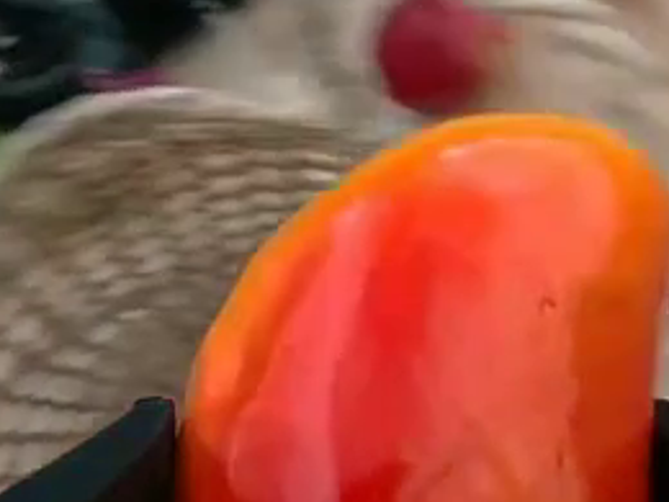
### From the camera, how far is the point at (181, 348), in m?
around 0.515 meters

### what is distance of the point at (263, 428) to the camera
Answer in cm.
around 8.5 centimeters

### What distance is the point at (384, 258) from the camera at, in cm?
around 8.9 centimeters

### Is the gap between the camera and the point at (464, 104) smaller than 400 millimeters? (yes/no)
no

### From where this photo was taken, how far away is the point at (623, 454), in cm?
around 8.8 centimeters

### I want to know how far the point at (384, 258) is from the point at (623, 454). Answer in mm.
around 33 millimeters

